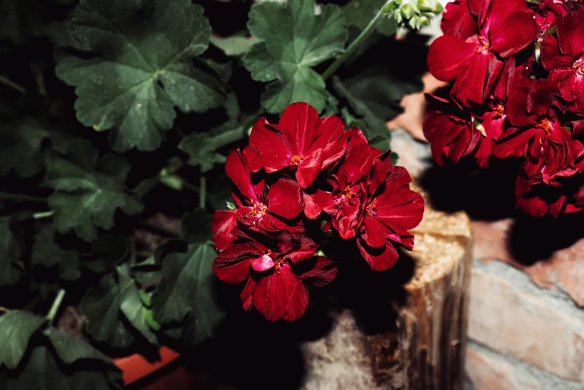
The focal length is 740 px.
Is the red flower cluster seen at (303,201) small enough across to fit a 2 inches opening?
no

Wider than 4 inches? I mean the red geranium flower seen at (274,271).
no

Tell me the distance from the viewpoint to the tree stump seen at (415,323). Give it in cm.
39.1 centimeters

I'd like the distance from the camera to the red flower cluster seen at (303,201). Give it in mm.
287 millimeters

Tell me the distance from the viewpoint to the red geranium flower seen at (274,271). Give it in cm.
29.8 centimeters

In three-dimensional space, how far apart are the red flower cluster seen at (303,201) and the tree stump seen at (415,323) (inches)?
5.4 inches

